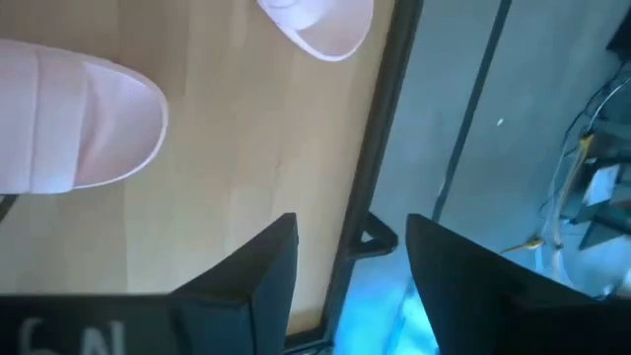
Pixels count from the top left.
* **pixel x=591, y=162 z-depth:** 252 centimetres
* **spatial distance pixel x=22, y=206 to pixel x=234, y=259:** 28 centimetres
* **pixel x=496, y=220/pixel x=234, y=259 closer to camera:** pixel x=234, y=259
